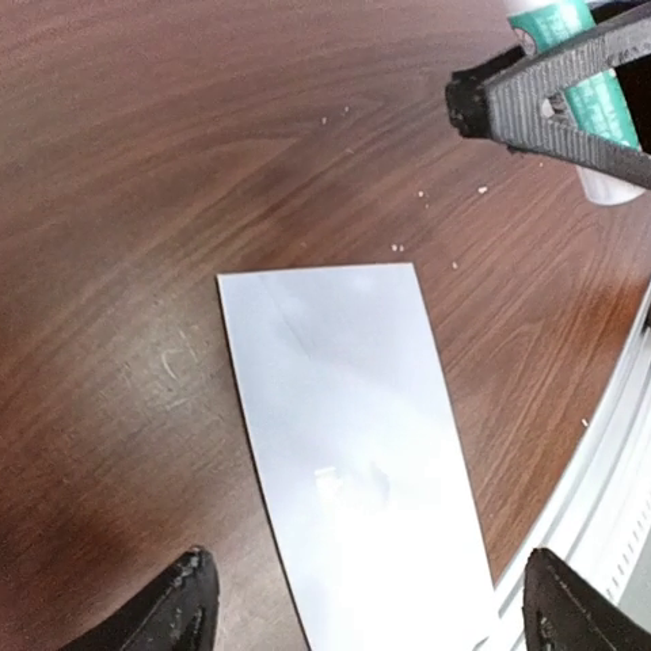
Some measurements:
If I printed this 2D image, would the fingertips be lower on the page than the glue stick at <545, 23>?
yes

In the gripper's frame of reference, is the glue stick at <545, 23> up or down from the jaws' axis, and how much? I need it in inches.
5 inches up

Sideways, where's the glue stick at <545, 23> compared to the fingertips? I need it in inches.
2 inches right

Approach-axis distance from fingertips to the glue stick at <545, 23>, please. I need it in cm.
6 centimetres

